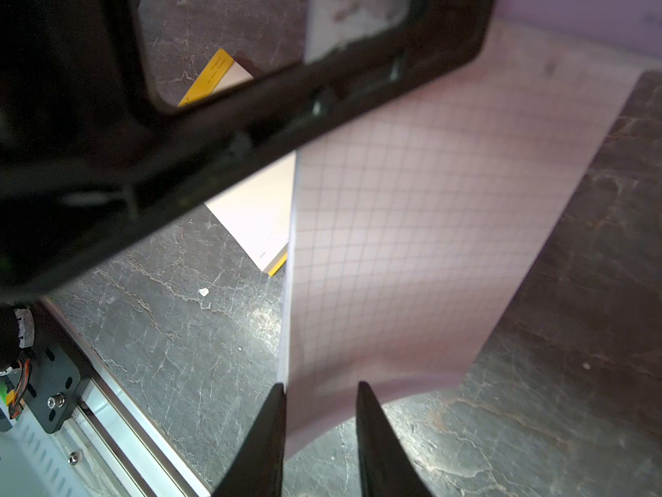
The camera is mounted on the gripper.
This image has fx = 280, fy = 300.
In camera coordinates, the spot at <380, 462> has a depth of 2.6 in.
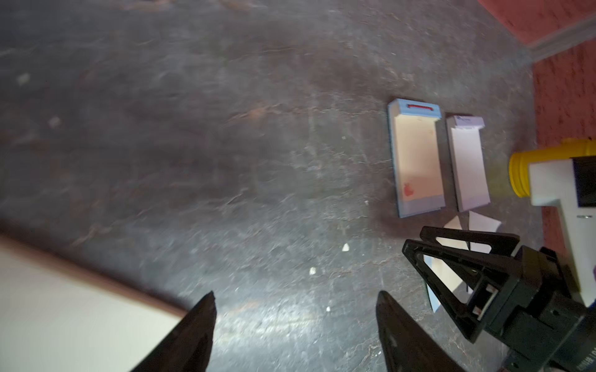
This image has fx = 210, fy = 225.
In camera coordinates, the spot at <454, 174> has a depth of 13.8 in.
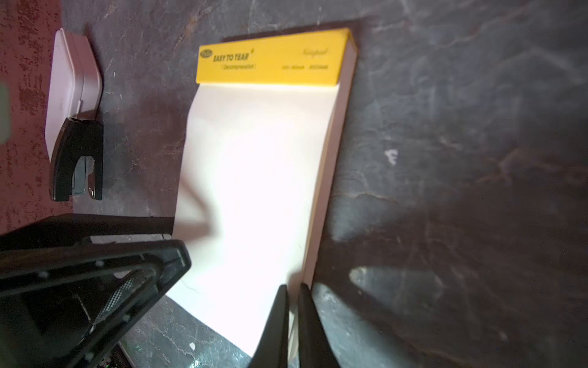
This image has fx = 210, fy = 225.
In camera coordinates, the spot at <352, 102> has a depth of 3.5 in.
